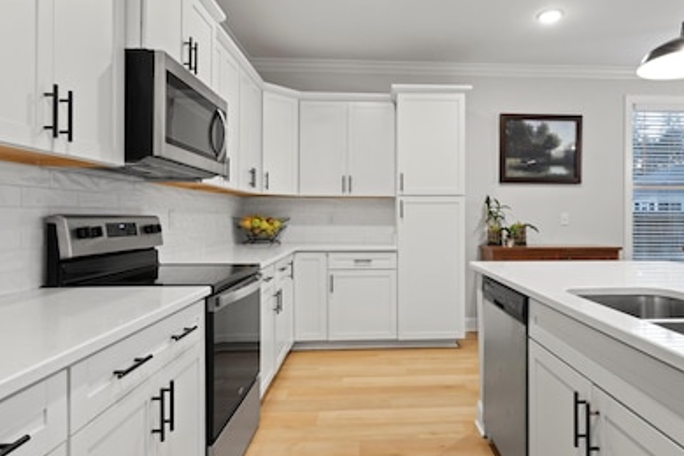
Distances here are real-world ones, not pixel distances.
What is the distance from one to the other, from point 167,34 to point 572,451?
220 cm

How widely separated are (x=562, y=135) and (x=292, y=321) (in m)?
3.19

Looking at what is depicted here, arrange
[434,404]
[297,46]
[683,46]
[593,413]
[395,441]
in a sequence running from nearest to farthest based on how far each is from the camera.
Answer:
1. [593,413]
2. [683,46]
3. [395,441]
4. [434,404]
5. [297,46]

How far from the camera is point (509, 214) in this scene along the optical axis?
179 inches

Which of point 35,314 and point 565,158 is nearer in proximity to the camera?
point 35,314

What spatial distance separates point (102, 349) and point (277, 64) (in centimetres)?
390

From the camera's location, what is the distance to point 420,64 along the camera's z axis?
4.51 m

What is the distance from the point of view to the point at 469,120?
4.55 m

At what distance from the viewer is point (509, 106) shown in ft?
14.9

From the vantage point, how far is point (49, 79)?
144 centimetres

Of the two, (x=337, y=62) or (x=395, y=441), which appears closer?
(x=395, y=441)

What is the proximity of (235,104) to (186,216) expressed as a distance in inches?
32.8

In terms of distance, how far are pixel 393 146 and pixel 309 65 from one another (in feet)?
3.92

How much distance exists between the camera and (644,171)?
4541mm

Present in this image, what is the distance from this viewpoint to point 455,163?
400 centimetres

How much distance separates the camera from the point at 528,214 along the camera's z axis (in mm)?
4550

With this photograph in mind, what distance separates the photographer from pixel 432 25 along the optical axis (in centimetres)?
360

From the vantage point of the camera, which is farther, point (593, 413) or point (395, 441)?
point (395, 441)

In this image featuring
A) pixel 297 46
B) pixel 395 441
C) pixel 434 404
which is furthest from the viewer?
pixel 297 46

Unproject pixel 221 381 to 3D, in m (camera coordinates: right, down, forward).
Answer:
(-0.46, 0.61, 1.94)

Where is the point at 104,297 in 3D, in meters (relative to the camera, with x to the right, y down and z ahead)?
(-0.76, 0.22, 1.62)

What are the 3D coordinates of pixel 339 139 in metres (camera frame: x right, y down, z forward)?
(0.00, -0.82, 4.26)

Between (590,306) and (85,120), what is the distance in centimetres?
168
